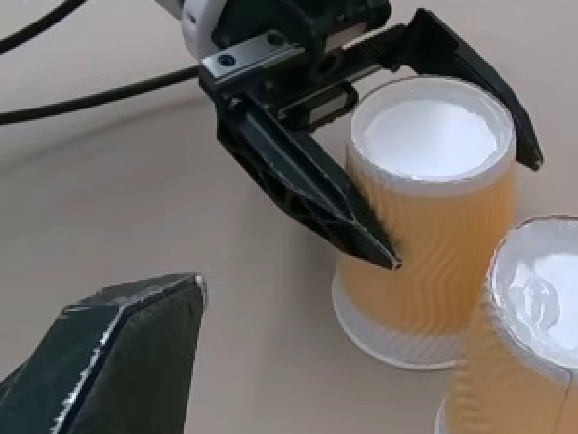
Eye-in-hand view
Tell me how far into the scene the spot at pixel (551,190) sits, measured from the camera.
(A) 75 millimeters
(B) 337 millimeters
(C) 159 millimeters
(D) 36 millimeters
(B)
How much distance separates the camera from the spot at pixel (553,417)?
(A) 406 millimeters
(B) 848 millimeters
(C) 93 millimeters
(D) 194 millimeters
(D)
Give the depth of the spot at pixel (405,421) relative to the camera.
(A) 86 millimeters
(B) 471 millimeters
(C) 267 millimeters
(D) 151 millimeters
(C)
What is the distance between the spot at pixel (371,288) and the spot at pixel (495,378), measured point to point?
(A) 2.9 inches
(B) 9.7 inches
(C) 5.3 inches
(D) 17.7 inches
(A)
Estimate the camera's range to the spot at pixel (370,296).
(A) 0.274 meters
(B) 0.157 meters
(A)
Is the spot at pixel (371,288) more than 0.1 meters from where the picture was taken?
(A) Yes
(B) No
(A)
